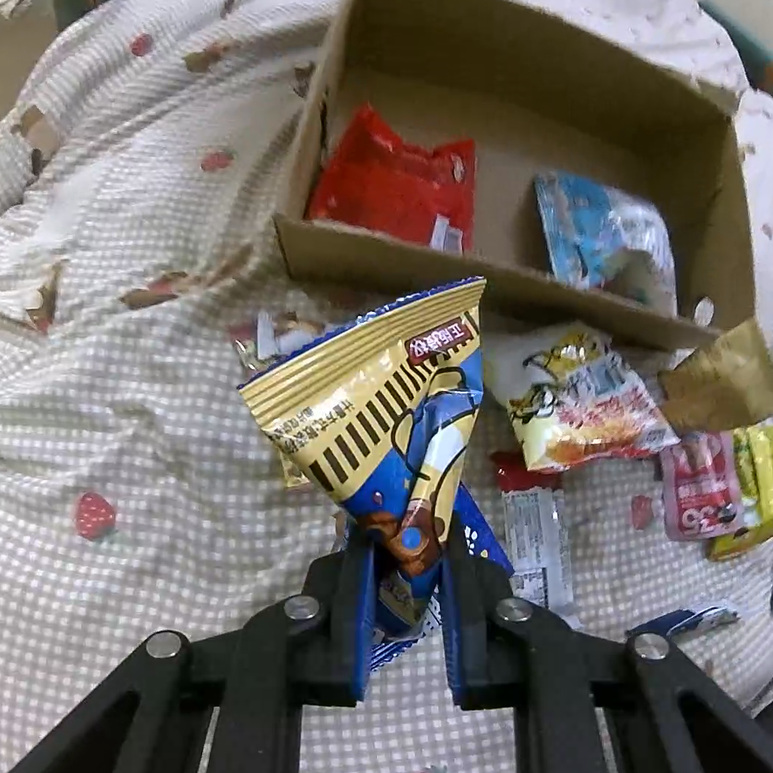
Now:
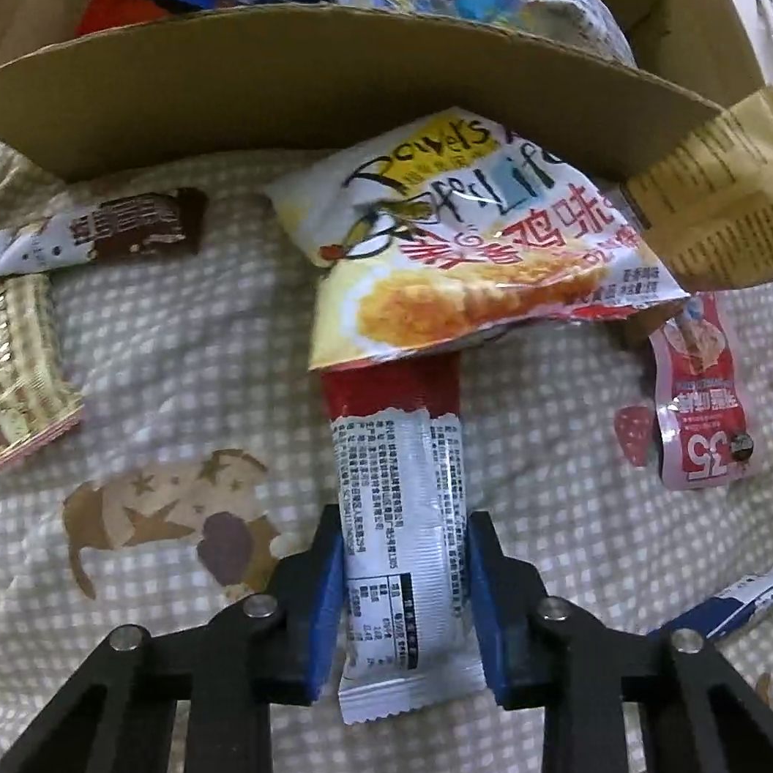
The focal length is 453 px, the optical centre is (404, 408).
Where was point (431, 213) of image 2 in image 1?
[565, 390]
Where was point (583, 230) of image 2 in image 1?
[633, 409]
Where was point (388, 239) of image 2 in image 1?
[552, 408]
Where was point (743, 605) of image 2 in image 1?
[693, 615]
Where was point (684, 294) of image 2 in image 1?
[677, 441]
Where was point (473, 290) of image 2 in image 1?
[588, 441]
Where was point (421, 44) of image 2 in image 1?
[578, 296]
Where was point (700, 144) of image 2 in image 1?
[704, 356]
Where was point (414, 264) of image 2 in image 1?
[565, 424]
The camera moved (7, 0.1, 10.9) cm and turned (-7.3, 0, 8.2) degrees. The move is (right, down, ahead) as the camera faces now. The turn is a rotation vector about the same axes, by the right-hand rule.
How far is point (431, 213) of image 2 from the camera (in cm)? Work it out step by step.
Same point in image 1: (565, 390)
Lens distortion: too large to triangulate
Depth by eye ≈ 10.3 cm
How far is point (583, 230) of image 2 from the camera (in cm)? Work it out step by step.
Same point in image 1: (633, 409)
Lens distortion: too large to triangulate
Depth by eye ≈ 9.8 cm
